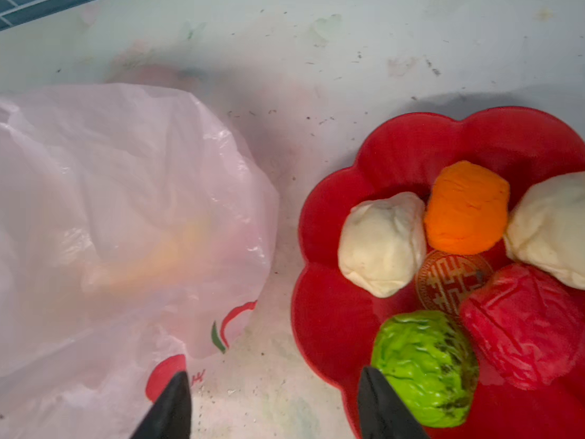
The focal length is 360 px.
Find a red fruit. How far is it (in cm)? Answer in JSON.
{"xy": [523, 320], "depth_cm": 21.9}
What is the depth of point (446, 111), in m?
0.341
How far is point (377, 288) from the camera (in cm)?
27.4
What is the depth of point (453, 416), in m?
0.218
